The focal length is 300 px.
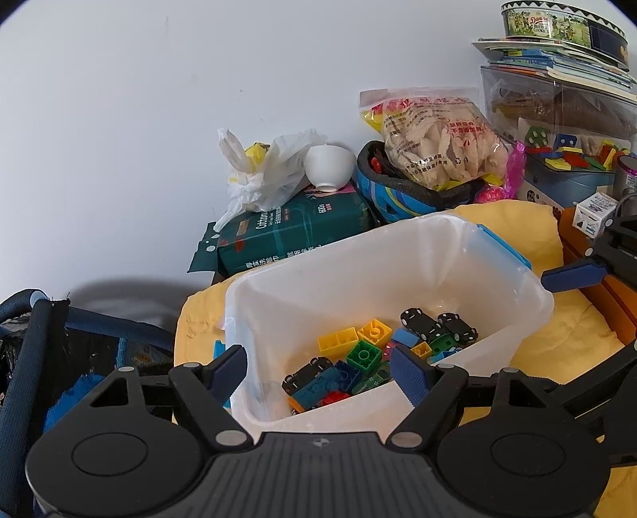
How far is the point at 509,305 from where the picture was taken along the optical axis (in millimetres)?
245

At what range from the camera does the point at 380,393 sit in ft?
0.582

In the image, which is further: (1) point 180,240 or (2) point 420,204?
(1) point 180,240

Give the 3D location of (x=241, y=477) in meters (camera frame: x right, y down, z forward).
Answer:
(-0.015, 0.038, 0.048)

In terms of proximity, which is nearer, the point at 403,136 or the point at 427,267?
the point at 427,267

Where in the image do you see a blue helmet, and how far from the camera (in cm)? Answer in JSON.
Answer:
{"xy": [401, 199], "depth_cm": 45.3}

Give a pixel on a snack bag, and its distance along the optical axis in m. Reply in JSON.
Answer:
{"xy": [434, 140], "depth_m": 0.424}

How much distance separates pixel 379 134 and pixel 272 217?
28.9 centimetres

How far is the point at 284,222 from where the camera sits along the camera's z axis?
480 millimetres

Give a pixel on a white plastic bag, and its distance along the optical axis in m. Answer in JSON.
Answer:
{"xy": [265, 175], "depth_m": 0.445}

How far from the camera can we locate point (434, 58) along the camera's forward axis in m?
0.443

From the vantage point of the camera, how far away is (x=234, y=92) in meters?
0.475

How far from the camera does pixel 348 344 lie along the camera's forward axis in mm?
349

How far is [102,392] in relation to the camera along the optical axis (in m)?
0.069

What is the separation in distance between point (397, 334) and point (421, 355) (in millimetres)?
40

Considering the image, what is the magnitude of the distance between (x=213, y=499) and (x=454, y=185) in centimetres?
51.8

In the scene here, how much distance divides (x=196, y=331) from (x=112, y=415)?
36.9cm

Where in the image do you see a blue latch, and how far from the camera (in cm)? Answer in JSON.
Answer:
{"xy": [507, 246], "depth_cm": 24.5}

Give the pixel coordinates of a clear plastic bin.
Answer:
(358, 270)

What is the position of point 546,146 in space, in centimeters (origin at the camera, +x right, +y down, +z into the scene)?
(40.9, -24.5, 37.2)

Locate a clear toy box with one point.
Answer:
[557, 131]

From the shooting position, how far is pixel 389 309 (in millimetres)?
374

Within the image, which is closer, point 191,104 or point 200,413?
point 200,413
